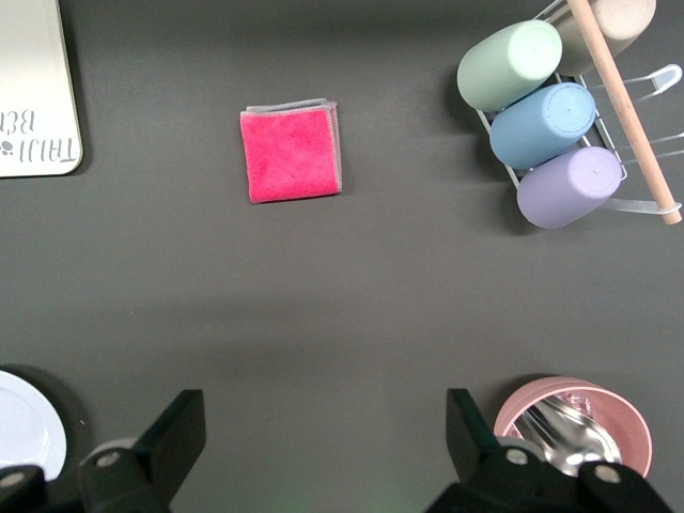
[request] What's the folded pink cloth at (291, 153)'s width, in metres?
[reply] 0.122 metres, roughly.
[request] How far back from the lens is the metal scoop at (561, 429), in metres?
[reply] Approximately 0.567 metres.
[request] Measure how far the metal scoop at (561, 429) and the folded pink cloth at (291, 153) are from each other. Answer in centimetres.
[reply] That's roughly 52.5 centimetres.
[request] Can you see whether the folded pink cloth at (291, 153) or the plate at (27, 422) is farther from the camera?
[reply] Looks like the plate.
